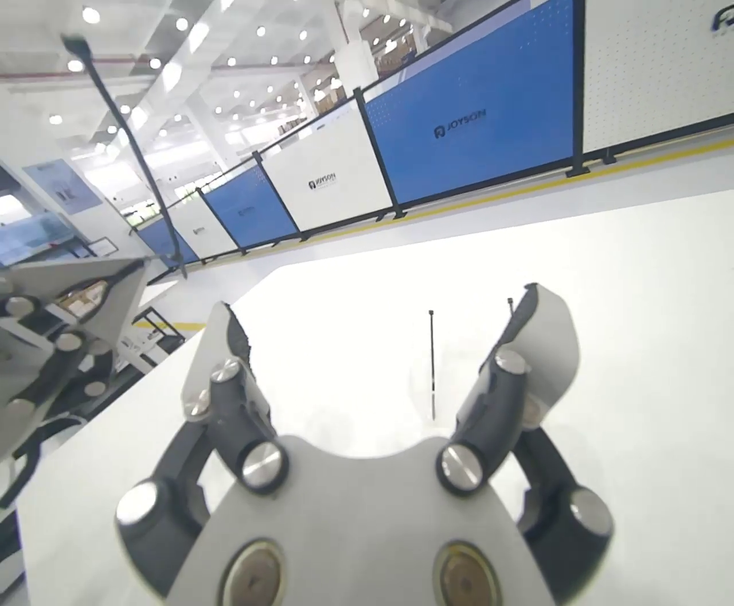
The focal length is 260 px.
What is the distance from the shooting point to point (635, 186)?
1.08 metres

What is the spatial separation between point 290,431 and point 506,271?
0.32m

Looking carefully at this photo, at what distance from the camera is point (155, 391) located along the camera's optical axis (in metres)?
0.44

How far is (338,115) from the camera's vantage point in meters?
2.09

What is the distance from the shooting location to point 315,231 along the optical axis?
292.3 cm

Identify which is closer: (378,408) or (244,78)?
(378,408)

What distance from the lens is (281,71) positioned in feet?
17.05

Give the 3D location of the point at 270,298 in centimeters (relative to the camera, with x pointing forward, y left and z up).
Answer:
(56.3, 24.6, -2.7)

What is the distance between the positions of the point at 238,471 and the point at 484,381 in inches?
2.65

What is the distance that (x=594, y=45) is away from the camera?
987 millimetres

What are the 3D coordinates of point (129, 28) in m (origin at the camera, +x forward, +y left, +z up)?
(3.277, 3.284, 3.366)

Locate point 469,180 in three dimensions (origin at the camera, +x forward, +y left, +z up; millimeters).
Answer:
(2125, -735, 882)

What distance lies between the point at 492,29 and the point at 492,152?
0.69m

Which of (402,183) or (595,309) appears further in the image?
(402,183)

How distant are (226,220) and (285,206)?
94.3 cm

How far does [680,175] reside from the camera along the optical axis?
1030 millimetres

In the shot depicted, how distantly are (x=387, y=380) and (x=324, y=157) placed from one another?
2489 millimetres

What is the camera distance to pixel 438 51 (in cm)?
167.0

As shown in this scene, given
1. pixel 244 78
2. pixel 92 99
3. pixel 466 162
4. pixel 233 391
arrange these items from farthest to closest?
pixel 244 78 > pixel 92 99 > pixel 466 162 > pixel 233 391

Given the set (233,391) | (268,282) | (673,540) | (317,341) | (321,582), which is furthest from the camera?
(268,282)

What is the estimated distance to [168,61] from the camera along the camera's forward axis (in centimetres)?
401.5

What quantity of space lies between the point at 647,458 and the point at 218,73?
674.5 cm
